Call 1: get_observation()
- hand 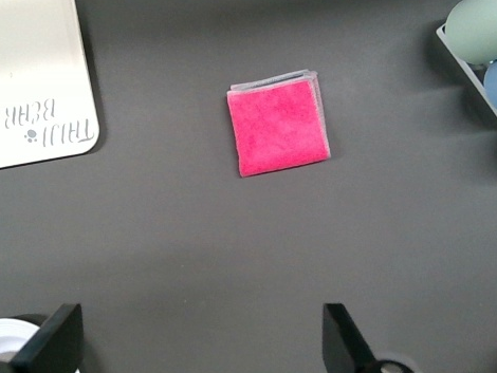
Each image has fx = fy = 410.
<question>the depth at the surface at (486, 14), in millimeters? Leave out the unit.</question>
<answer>426</answer>
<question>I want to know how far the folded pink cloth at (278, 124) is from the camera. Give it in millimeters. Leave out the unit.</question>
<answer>537</answer>
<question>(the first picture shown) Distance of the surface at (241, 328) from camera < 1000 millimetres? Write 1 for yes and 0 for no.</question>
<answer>1</answer>
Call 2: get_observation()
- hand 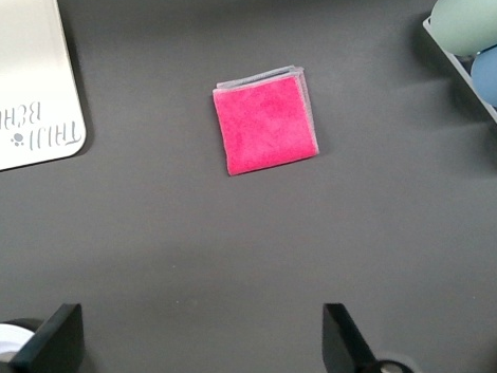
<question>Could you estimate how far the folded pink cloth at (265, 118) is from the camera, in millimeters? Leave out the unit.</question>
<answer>530</answer>
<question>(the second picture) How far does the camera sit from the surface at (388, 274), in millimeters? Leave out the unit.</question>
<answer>571</answer>
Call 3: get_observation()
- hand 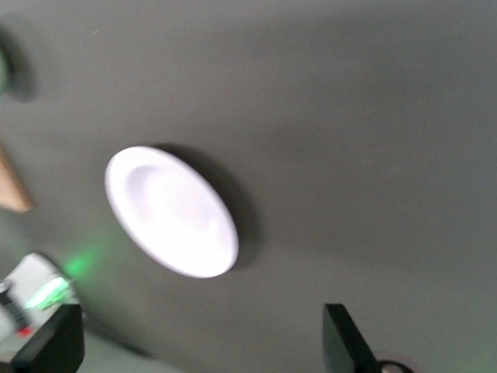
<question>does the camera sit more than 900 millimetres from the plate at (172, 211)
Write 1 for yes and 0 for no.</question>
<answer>0</answer>
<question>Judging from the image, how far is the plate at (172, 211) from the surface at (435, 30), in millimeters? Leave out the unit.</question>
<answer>414</answer>
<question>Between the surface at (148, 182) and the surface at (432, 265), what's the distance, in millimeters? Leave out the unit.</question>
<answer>373</answer>
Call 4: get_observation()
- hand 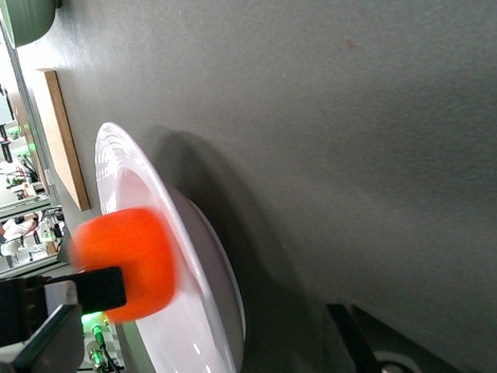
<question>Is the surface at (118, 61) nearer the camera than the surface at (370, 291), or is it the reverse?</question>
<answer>surface at (370, 291)</answer>
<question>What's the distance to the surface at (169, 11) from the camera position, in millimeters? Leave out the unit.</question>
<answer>201</answer>
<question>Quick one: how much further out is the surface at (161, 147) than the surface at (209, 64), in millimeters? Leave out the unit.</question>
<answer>87</answer>
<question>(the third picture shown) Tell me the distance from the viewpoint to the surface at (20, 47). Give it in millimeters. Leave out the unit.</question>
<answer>572</answer>
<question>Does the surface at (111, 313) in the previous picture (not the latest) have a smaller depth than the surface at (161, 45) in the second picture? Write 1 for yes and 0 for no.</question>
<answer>0</answer>
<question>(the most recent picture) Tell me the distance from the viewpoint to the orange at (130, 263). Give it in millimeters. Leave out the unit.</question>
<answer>224</answer>
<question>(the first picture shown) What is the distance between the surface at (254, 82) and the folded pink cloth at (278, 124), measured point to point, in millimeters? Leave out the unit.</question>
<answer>66</answer>
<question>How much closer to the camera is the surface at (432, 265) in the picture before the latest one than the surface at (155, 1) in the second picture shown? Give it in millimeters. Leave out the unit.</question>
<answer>102</answer>
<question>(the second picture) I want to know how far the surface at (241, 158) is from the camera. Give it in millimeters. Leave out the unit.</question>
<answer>540</answer>
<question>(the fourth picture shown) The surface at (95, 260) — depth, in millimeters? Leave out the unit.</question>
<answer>223</answer>
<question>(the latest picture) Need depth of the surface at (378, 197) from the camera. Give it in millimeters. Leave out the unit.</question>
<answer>121</answer>
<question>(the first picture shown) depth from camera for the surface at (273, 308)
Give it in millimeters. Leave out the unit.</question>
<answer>590</answer>
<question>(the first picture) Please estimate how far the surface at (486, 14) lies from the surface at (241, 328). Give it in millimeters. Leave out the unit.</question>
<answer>487</answer>
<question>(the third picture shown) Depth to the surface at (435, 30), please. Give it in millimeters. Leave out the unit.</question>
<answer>310</answer>
